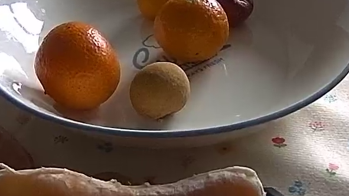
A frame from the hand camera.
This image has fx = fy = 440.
will need to grip the tan round fruit at column 160, row 89, how wide is it
Reply in plain English.
=> To grasp the tan round fruit at column 160, row 89, the gripper must open about 2.8 cm.
What's the distance from my viewpoint to the tan round fruit at column 160, row 89? Reply in plain English.
=> The camera is separated from the tan round fruit at column 160, row 89 by 19.5 cm.
